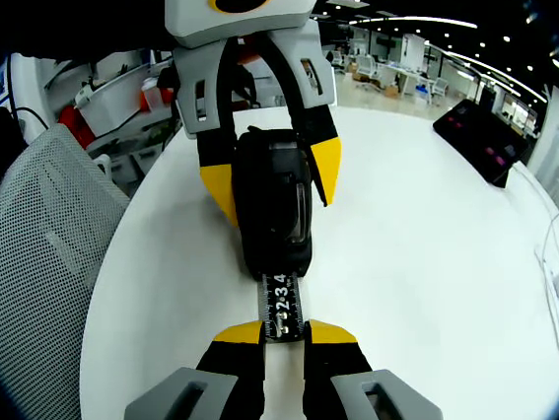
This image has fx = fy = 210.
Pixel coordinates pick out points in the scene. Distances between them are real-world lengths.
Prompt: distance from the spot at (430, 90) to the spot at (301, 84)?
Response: approximately 469.9 cm

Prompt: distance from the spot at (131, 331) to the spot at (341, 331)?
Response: approximately 15.5 cm

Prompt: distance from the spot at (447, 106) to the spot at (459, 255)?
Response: approximately 488.7 cm

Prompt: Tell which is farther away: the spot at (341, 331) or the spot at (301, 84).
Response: the spot at (301, 84)

